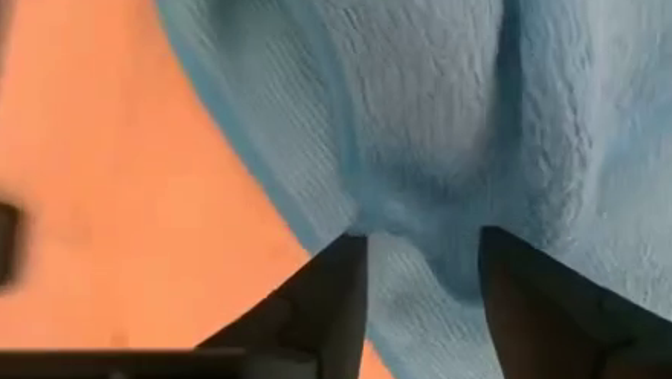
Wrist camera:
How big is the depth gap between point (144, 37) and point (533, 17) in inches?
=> 1.0 inches
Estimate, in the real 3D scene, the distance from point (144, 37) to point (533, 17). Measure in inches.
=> 3.8 inches
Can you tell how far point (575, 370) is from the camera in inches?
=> 2.5 inches
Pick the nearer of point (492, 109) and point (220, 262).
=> point (492, 109)
